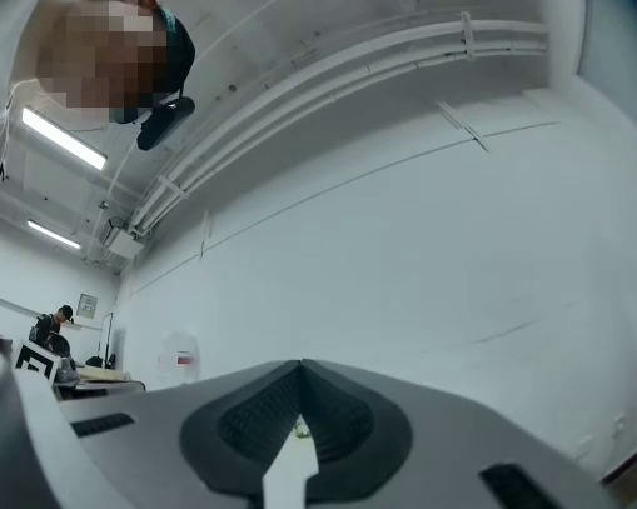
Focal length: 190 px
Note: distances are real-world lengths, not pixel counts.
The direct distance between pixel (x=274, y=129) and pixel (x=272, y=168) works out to 0.41 meters.
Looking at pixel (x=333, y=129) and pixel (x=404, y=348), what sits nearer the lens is pixel (x=404, y=348).
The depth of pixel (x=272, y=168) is 1.67 meters.
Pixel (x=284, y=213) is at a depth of 1.33 meters.
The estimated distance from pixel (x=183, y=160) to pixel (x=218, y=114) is 0.56 meters.
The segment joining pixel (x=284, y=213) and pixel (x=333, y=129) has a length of 0.93 meters.
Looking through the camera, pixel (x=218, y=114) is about 1.43 meters away.
